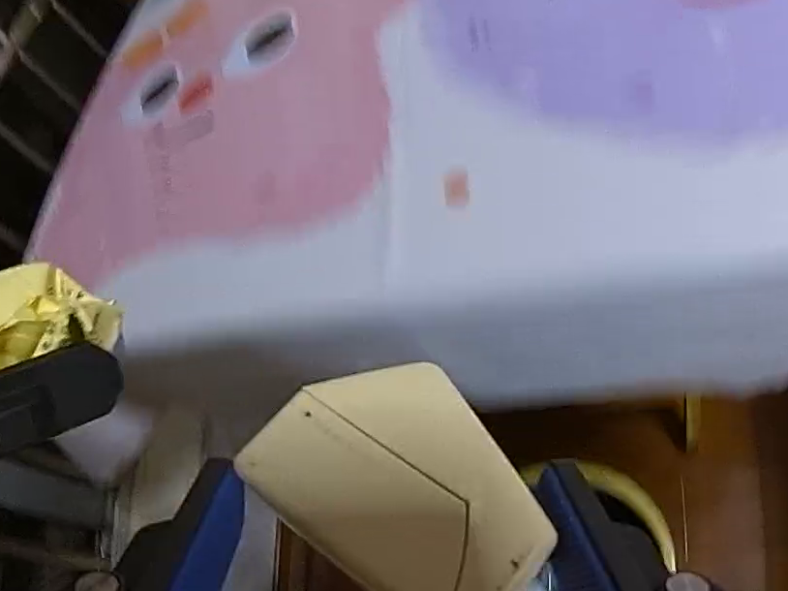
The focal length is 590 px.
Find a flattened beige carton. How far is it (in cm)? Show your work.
Pixel: (409, 501)
Endpoints: (339, 568), (483, 425)
Apparent size = √((483 - 339)² + (568 - 425)²) = 203 px
True size ≈ 3.8 cm
Depth = focal length · true size / apparent size = 590 · 3.8 / 203 = 11.0 cm
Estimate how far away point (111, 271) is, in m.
0.359
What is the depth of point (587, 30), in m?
0.277
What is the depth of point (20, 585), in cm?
55.6
